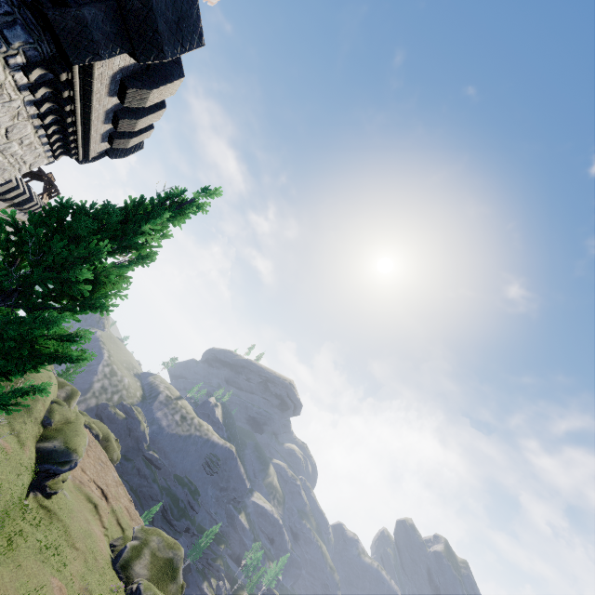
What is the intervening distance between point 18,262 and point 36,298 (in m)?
0.64

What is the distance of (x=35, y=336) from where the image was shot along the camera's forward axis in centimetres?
430

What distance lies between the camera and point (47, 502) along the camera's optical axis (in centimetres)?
3019

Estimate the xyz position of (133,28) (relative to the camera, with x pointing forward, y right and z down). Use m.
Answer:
(6.58, -3.63, -5.95)

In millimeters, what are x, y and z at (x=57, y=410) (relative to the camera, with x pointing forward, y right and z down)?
(35469, -28652, 13467)

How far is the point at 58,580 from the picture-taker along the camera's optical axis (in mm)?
22203

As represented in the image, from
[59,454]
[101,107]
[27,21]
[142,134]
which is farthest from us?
[59,454]

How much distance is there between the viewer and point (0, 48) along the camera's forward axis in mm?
5879

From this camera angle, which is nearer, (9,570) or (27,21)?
(27,21)

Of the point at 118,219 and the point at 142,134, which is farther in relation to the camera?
the point at 142,134

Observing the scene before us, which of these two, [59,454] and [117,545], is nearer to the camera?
[59,454]

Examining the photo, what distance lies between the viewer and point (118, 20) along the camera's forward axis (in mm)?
6410

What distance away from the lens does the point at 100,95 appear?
866cm

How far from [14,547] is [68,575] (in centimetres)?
551

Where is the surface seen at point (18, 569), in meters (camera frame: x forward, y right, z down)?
(19.58, -18.39, 17.90)

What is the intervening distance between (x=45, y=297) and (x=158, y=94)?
25.2 ft

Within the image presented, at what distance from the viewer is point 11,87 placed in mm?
7023

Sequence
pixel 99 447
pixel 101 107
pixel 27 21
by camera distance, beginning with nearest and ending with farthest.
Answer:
pixel 27 21 → pixel 101 107 → pixel 99 447

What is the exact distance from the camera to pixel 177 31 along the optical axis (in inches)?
278

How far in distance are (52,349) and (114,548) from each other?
45127 millimetres

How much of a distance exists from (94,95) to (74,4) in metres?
2.65

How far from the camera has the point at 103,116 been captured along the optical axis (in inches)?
407

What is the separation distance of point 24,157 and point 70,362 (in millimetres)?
11618
